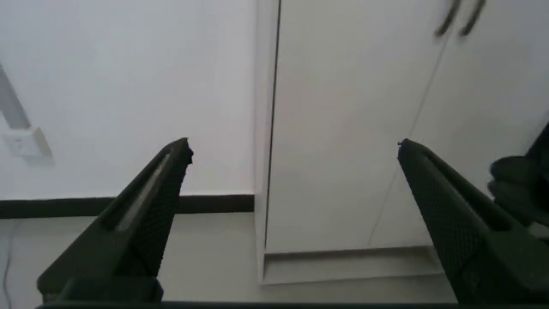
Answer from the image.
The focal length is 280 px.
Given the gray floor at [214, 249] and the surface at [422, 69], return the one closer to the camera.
surface at [422, 69]
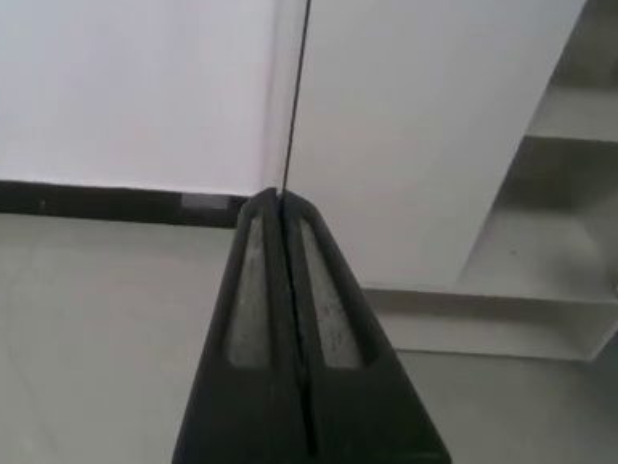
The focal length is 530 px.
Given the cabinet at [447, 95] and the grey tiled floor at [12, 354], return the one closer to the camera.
cabinet
